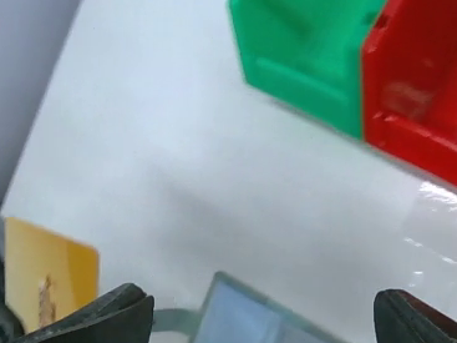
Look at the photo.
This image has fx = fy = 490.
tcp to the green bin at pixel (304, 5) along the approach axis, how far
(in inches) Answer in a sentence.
The approach depth from the fingertips to the green bin is about 11.1 inches.
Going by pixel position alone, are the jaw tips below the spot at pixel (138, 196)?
Yes.
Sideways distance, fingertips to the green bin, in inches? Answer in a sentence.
The lateral offset of the green bin from the gripper fingertips is 1.1 inches to the right.
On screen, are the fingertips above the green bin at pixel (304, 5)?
No.
